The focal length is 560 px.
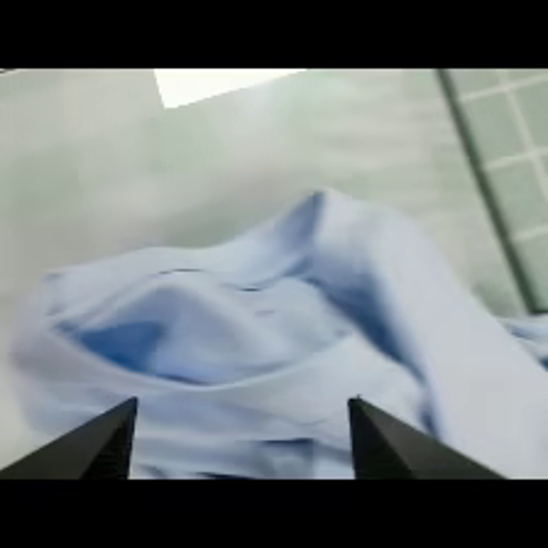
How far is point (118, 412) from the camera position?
0.177 metres

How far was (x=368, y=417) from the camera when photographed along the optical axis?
0.574 feet

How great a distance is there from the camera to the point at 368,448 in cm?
17.5

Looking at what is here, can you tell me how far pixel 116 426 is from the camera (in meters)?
0.167

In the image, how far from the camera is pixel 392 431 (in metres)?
0.162

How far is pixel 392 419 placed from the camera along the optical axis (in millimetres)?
174

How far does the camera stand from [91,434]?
0.521ft

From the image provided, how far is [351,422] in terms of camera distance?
0.193 m
